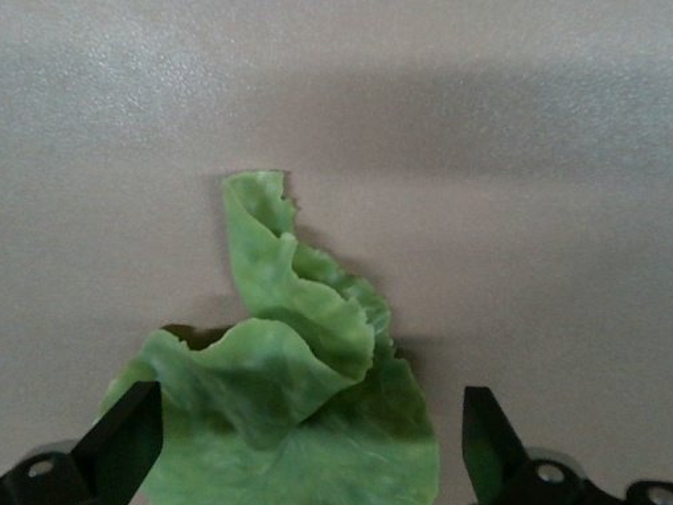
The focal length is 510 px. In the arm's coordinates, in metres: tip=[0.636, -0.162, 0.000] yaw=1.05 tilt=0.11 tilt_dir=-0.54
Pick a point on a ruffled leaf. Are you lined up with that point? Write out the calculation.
Ruffled leaf: at (295, 425)
Going straight down, the gripper lands at: (313, 410)
Offset right in the picture ≈ -0.005 m
Offset up in the picture ≈ -0.001 m
Picture right, in the arm's axes = (cos(yaw), sin(yaw)) = (cos(1.05), sin(1.05)) = (0.498, 0.867)
Picture up, in the arm's axes = (-sin(yaw), cos(yaw)) = (-0.867, 0.498)
Move = offset right · picture right + offset up · picture up = -0.005 · (0.498, 0.867) + (-0.001) · (-0.867, 0.498) = (-0.002, -0.005) m
Goal = tip + move = (0.636, -0.162) + (-0.002, -0.005) = (0.634, -0.167) m
Length of the move = √((-0.002)² + (-0.005)²) = 0.005 m
Lined up (within 0.02 m)? 0.005 < 0.02, so yes
